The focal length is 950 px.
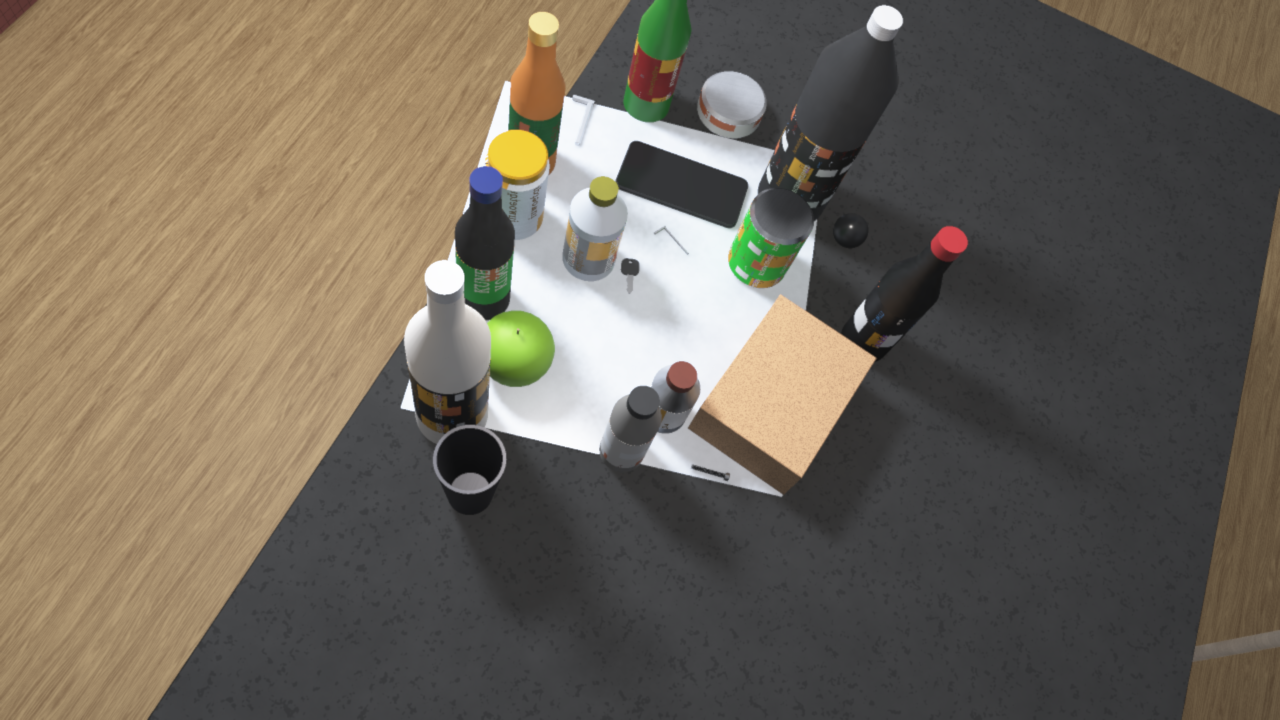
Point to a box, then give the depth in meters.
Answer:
(782, 395), 1.014 meters

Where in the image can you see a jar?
(521, 178)

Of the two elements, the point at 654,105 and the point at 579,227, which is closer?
the point at 579,227

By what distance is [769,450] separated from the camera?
986mm

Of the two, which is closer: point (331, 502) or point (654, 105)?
point (331, 502)

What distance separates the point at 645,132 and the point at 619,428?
45.5 centimetres

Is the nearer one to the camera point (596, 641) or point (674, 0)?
point (596, 641)

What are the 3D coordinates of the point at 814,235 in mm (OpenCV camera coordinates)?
(217, -155, 1185)

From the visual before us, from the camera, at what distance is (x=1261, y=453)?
85.92 inches

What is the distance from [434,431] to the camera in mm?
967

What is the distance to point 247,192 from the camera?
204.2 cm

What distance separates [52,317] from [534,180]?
134.5cm

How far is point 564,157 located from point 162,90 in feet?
4.558

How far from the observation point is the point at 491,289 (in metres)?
1.003

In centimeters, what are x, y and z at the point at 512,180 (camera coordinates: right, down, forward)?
(-13.4, -18.9, 100.4)

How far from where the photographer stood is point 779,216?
105.4cm

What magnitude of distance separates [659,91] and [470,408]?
1.587ft

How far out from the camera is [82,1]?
2172 millimetres

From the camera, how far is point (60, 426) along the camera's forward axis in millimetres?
1783
